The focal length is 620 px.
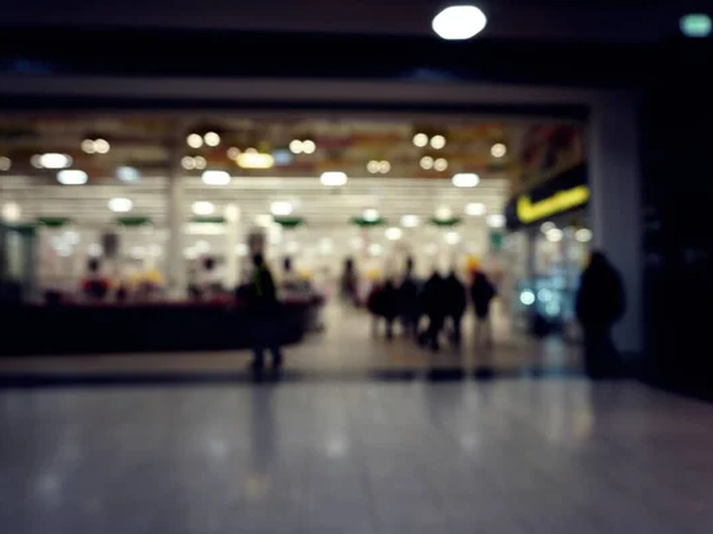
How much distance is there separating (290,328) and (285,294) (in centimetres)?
248

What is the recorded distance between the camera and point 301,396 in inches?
255

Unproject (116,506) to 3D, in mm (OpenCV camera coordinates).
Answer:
(-1286, 1282, 3337)

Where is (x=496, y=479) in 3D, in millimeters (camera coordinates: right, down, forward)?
(846, 1289, 3774)

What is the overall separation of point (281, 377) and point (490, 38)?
4.61m

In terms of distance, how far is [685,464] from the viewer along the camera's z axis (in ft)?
13.3

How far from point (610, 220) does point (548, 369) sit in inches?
91.3

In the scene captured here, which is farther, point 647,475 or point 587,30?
point 587,30

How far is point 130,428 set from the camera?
5.11m

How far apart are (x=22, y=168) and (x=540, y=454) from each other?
15507 mm

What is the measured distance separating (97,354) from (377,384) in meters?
5.49

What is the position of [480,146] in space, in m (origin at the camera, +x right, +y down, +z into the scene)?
(3.00, -2.92, 15.16)

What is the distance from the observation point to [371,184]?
1800cm

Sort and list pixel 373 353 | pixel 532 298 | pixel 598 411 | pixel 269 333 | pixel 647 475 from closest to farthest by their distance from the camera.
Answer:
pixel 647 475, pixel 598 411, pixel 269 333, pixel 373 353, pixel 532 298

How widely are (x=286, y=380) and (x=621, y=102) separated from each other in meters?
6.08

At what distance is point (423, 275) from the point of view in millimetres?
25731

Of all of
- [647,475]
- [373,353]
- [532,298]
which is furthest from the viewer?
[532,298]

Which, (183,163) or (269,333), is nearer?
(269,333)

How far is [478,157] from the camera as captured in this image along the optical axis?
16.0 meters

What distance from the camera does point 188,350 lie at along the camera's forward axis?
34.7 feet

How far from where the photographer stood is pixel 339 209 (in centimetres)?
2231

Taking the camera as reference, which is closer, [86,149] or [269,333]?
[269,333]

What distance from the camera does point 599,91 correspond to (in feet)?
28.6
